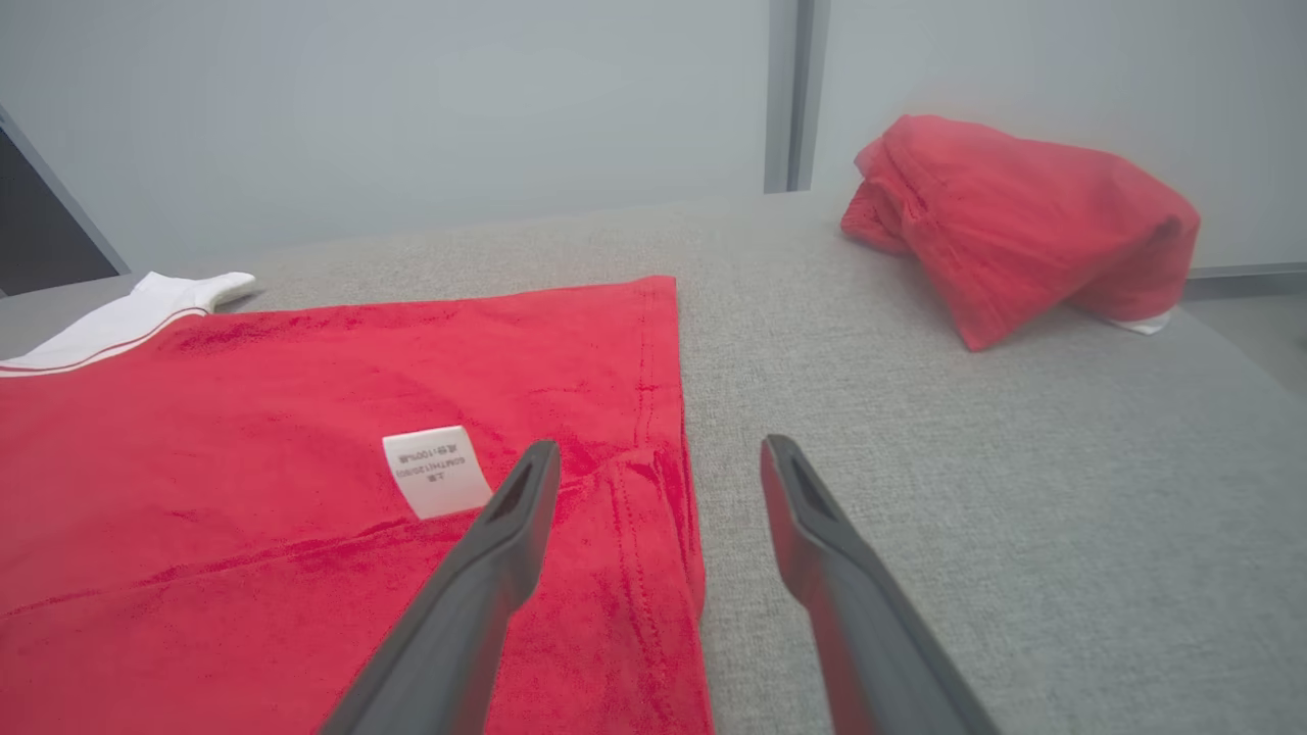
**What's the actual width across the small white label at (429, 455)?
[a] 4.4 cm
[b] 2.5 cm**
b

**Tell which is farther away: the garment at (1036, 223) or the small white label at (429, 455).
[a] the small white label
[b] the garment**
b

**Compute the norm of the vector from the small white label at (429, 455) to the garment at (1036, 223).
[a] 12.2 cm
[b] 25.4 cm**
b

